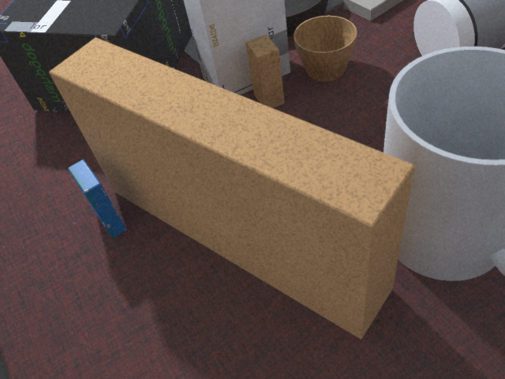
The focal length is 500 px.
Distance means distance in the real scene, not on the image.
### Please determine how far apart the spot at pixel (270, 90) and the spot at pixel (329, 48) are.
0.091 metres.

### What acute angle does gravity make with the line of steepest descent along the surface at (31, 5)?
90 deg.

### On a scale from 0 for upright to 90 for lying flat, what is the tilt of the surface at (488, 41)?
3 deg.

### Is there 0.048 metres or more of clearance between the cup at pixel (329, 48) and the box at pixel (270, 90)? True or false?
False.

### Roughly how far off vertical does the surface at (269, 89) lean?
0 deg.

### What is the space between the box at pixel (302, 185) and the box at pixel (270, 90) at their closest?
0.101 metres.

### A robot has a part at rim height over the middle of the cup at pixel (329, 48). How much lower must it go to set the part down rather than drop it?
0.035 metres.

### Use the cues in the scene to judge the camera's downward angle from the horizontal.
50 deg.

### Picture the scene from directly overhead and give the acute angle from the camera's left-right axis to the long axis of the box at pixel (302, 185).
37 deg.

